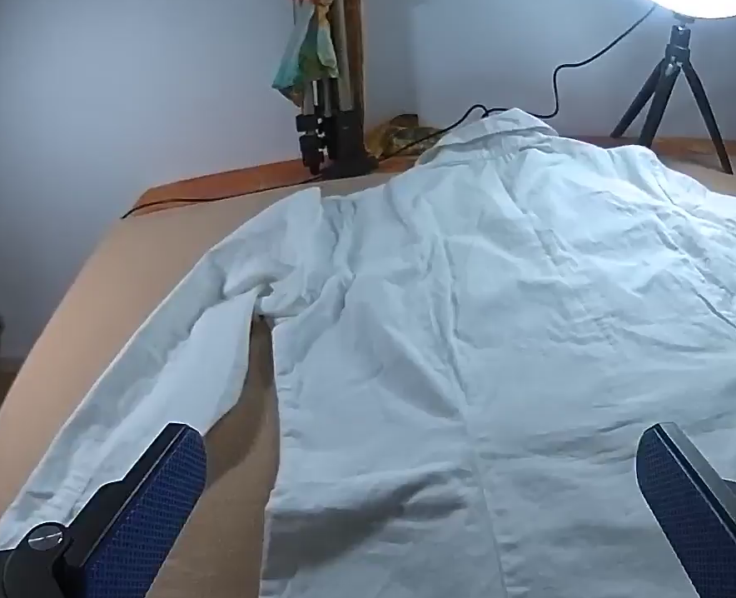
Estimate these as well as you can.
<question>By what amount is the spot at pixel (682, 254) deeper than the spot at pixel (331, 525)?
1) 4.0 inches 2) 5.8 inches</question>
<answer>2)</answer>
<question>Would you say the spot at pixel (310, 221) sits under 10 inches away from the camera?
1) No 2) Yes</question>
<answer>1)</answer>
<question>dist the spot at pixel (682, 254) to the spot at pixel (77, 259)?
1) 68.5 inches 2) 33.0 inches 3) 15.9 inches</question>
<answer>2)</answer>
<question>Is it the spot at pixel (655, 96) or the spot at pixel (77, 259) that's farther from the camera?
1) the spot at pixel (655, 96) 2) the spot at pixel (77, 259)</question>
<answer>2)</answer>
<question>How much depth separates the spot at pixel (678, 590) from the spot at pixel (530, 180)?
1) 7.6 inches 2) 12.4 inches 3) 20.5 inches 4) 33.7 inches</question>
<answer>2)</answer>
